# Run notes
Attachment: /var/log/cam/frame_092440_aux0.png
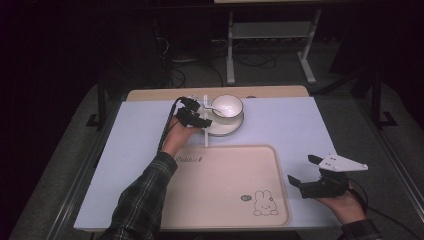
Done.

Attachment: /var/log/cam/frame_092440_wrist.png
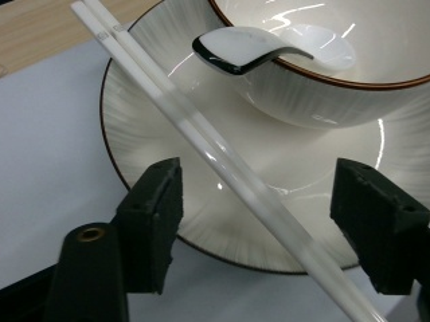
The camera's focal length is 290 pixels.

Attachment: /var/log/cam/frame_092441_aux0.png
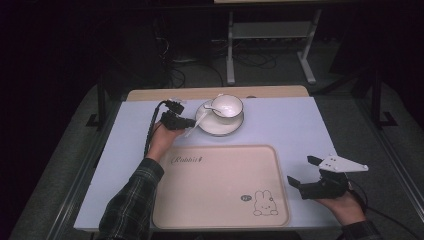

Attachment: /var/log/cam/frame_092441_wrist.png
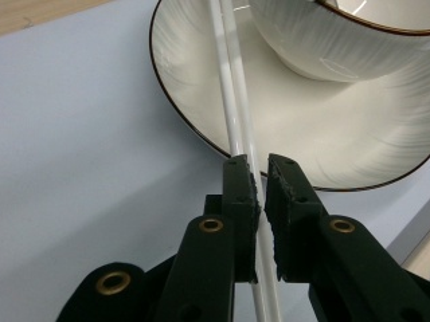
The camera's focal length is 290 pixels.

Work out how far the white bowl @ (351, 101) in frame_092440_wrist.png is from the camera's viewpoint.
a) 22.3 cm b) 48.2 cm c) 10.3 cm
c)

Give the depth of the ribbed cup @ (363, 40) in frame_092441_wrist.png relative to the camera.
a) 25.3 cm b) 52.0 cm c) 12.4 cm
c)

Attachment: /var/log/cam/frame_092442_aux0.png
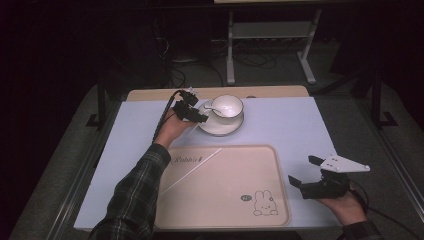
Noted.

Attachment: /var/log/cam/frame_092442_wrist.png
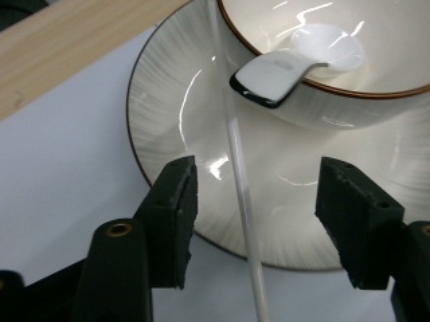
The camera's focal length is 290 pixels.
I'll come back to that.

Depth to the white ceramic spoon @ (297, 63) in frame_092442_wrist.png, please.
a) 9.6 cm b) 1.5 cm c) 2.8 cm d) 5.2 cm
a)

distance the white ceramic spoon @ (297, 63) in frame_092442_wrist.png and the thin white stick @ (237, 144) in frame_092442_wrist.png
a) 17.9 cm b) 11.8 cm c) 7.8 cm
c)

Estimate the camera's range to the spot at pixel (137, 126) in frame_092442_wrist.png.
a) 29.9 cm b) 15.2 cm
b)

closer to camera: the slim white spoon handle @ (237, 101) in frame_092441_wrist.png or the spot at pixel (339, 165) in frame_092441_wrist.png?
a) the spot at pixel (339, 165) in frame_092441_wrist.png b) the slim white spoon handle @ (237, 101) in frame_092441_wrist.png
b)

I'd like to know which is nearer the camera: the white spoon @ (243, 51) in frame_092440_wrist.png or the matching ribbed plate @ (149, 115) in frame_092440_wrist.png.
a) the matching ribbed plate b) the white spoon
b)

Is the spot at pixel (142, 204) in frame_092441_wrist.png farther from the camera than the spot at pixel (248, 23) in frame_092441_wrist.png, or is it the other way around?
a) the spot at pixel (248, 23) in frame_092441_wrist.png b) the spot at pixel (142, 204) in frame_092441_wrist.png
a)

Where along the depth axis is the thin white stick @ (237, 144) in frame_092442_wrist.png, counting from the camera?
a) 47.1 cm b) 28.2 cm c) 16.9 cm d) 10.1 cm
c)

